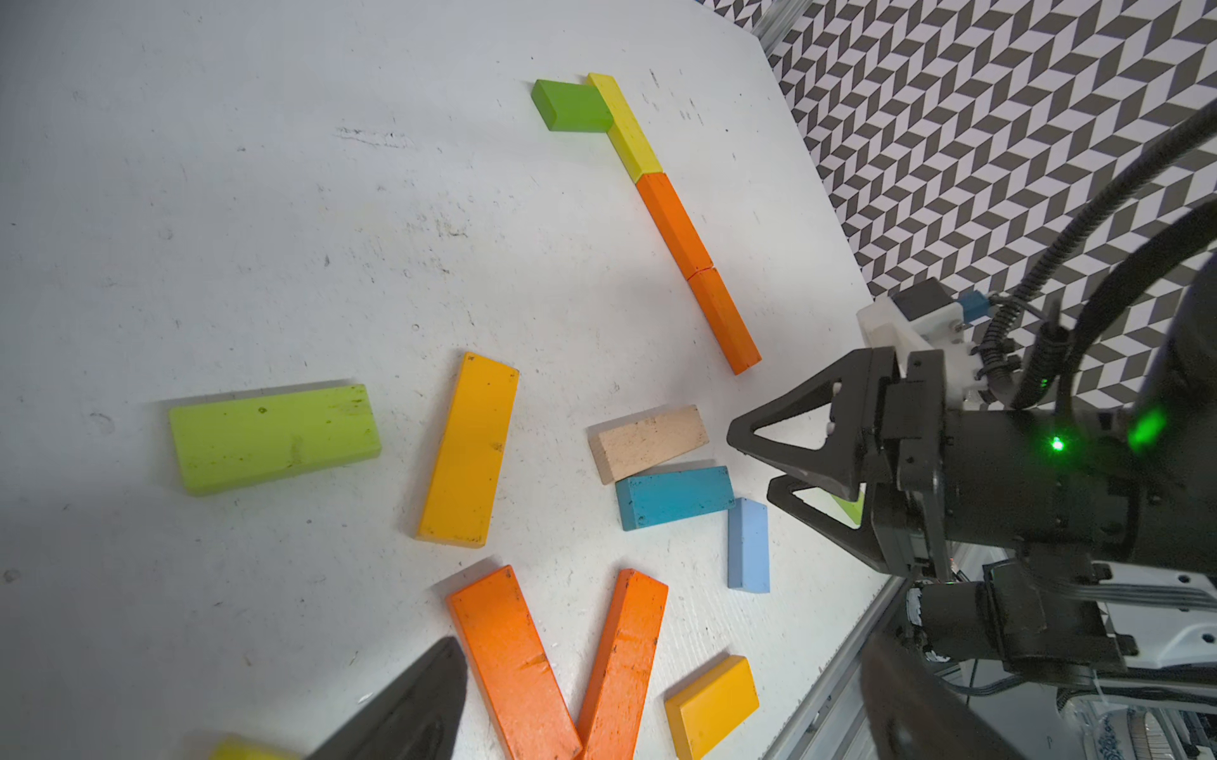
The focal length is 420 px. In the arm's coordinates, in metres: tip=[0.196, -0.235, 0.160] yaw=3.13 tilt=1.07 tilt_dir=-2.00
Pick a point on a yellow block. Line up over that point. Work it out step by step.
Yellow block: at (458, 508)
Where the gripper would land: (461, 634)
Offset right in the image ≈ -0.015 m
Offset up in the image ≈ 0.050 m
Image right, in the arm's axes = (cos(yaw), sin(yaw)) = (cos(3.13), sin(3.13)) = (-1.000, 0.012)
Image up, in the arm's axes = (-sin(yaw), cos(yaw)) = (-0.012, -1.000)
Move = offset right * image right + offset up * image up = -0.015 * (-1.000, 0.012) + 0.050 * (-0.012, -1.000) = (0.014, -0.050) m
Goal = tip + move = (0.196, -0.235) + (0.014, -0.050) = (0.210, -0.285) m
Length of the move = sqrt(0.014^2 + (-0.050)^2) = 0.052 m
Lined up already (within 0.02 m)? 0.052 >= 0.02, so no
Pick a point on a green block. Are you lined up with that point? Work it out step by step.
Green block: at (264, 439)
Where the gripper would land: (461, 634)
Offset right in the image ≈ -0.091 m
Offset up in the image ≈ 0.065 m
Image right, in the arm's axes = (cos(yaw), sin(yaw)) = (cos(3.13), sin(3.13)) = (-1.000, 0.012)
Image up, in the arm's axes = (-sin(yaw), cos(yaw)) = (-0.012, -1.000)
Move = offset right * image right + offset up * image up = -0.091 * (-1.000, 0.012) + 0.065 * (-0.012, -1.000) = (0.090, -0.066) m
Goal = tip + move = (0.196, -0.235) + (0.090, -0.066) = (0.286, -0.301) m
Length of the move = sqrt(0.090^2 + (-0.066)^2) = 0.112 m
Lined up (within 0.02 m)? 0.112 >= 0.02, so no
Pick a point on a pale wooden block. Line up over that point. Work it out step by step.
Pale wooden block: at (631, 447)
Where the gripper would land: (461, 634)
Offset right in the image ≈ 0.085 m
Offset up in the image ≈ 0.100 m
Image right, in the arm's axes = (cos(yaw), sin(yaw)) = (cos(3.13), sin(3.13)) = (-1.000, 0.012)
Image up, in the arm's axes = (-sin(yaw), cos(yaw)) = (-0.012, -1.000)
Move = offset right * image right + offset up * image up = 0.085 * (-1.000, 0.012) + 0.100 * (-0.012, -1.000) = (-0.086, -0.099) m
Goal = tip + move = (0.196, -0.235) + (-0.086, -0.099) = (0.110, -0.334) m
Length of the move = sqrt((-0.086)^2 + (-0.099)^2) = 0.131 m
Lined up already (within 0.02 m)? 0.131 >= 0.02, so no
